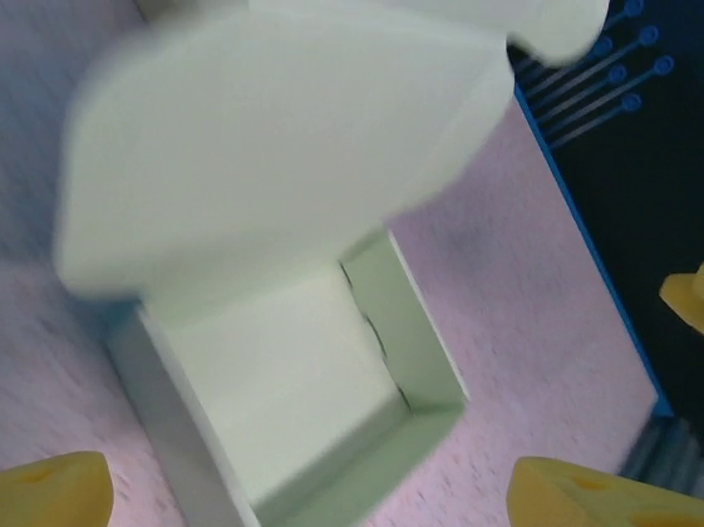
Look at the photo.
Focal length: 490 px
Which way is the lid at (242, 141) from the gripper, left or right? left
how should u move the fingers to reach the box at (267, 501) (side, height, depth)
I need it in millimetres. left: 18 / down: 104 / forward: 83
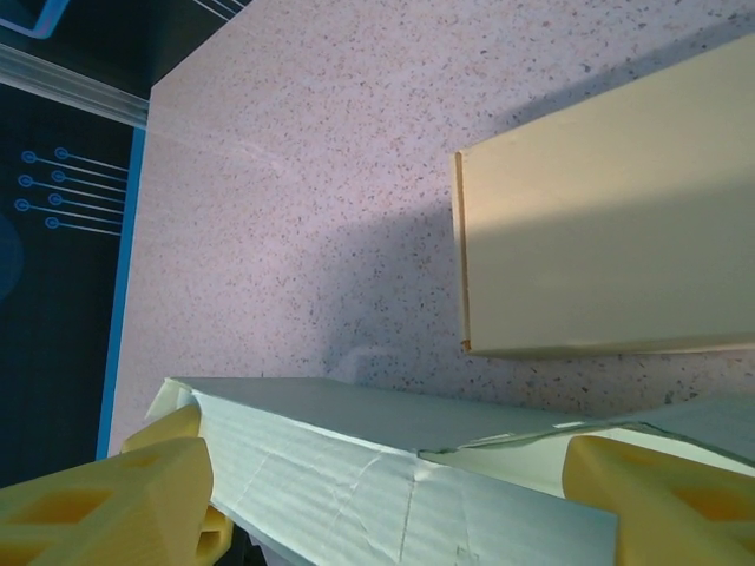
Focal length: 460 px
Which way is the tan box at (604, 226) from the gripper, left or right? right
